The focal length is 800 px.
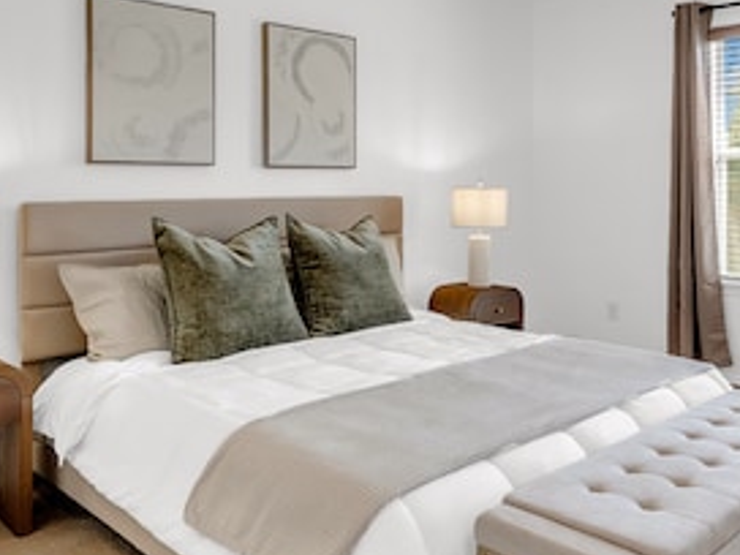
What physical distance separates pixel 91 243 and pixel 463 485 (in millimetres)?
2158

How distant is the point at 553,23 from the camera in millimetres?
5292

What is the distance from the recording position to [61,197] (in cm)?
350

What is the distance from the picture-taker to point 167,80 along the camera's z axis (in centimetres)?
366

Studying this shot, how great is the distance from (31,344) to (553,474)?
2.24 metres

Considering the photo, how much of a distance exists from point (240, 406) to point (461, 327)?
1.42 metres

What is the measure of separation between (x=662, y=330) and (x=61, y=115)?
11.8 feet

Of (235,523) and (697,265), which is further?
(697,265)

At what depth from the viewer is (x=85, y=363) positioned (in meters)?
3.22

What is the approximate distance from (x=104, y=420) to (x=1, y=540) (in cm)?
61

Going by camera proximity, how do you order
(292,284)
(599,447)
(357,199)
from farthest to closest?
(357,199) > (292,284) > (599,447)

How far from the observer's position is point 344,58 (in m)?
4.28

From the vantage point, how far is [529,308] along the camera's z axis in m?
5.59

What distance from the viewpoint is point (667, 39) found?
15.3 feet

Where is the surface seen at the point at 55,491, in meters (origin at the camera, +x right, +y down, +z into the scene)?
(-1.19, 0.81, 3.36)

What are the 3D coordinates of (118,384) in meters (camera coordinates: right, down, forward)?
(-0.84, 0.35, 2.90)

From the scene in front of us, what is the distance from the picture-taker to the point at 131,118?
11.8 ft

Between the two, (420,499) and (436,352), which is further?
(436,352)

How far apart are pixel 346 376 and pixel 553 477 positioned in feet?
3.35

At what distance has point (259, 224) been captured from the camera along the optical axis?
148 inches

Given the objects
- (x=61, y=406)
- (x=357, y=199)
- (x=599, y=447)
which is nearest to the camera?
(x=599, y=447)

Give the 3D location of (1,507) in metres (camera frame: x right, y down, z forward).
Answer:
(-1.31, 0.82, 3.19)

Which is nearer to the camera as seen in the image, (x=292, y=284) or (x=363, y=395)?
(x=363, y=395)
